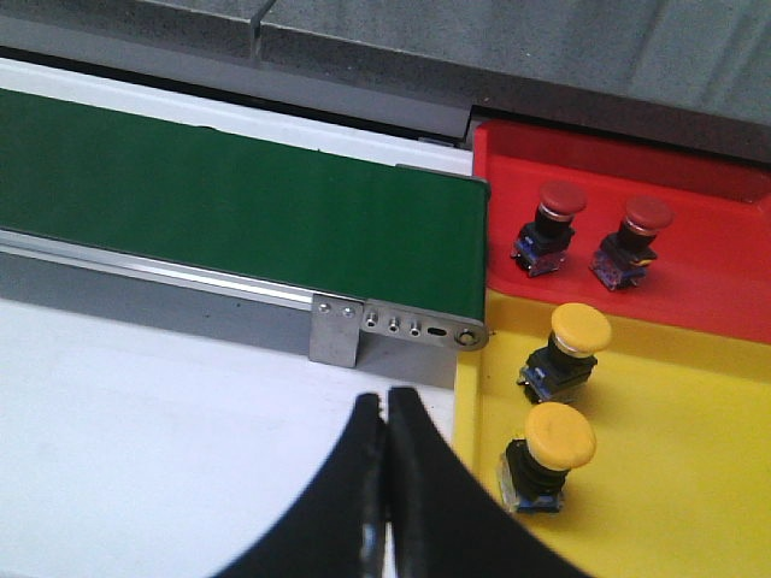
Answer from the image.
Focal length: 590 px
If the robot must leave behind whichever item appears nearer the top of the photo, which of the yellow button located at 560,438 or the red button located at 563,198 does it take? the yellow button
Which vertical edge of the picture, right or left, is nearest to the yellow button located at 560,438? right
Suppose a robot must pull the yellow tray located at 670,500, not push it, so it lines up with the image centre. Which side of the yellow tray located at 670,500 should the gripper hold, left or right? left
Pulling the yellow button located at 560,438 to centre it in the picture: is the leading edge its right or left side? left
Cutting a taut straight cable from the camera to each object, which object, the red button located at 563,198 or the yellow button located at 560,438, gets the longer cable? the red button
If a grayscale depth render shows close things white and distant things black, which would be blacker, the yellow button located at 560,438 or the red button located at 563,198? the red button
